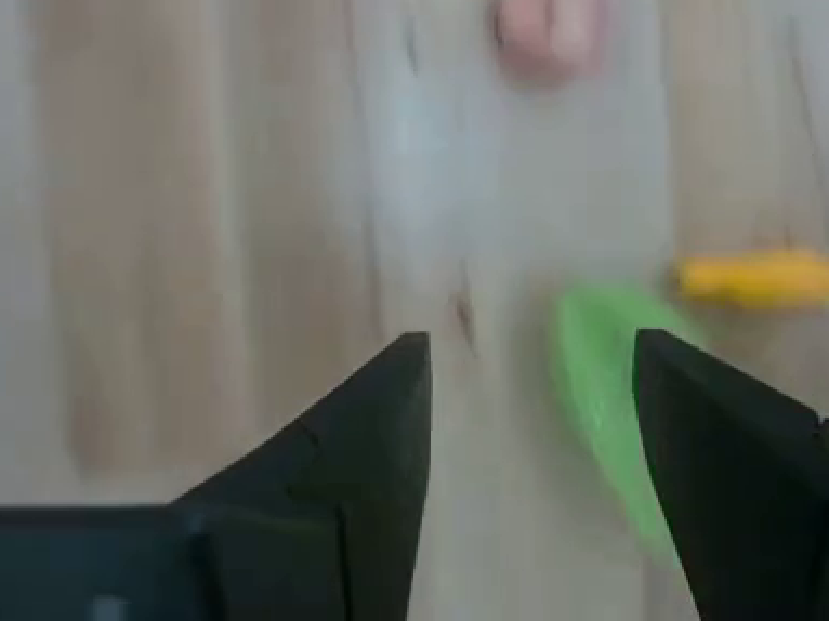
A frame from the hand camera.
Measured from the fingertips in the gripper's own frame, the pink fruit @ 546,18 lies 0.011 meters to the right, 0.044 meters up and 0.105 meters forward.
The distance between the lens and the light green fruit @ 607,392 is 0.188 meters.
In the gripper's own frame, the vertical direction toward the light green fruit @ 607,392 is down.
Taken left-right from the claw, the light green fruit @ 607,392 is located 0.026 meters to the right.
